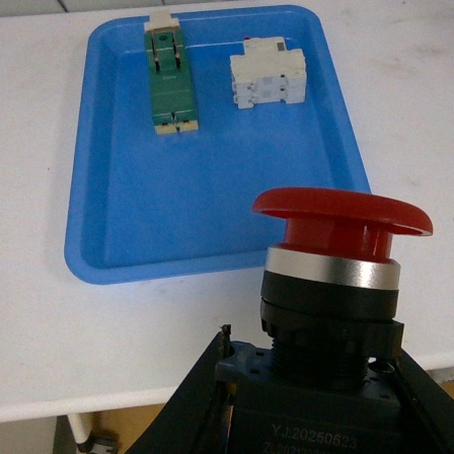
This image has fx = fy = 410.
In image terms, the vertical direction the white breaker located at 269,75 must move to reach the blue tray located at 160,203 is down.
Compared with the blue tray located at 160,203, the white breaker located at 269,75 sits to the right in the photo.
